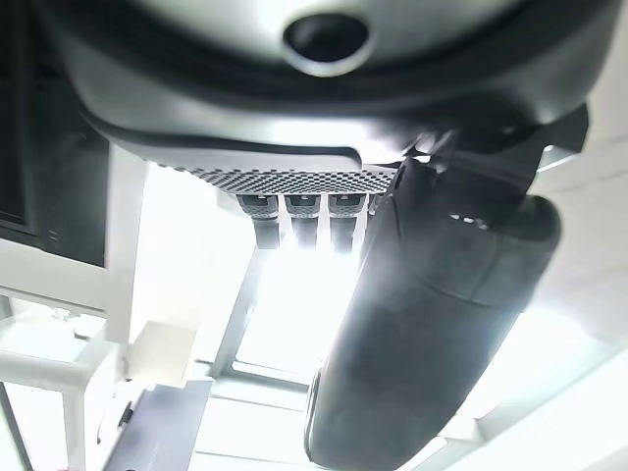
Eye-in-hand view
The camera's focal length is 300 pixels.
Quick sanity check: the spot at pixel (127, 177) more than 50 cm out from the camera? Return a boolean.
false
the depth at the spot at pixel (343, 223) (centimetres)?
around 17.2 cm
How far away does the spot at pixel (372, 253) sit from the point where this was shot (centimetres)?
around 6.2 cm
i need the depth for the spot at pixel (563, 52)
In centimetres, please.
around 3.9 cm
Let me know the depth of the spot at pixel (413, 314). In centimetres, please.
around 6.2 cm
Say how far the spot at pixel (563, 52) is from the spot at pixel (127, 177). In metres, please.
around 0.375 m
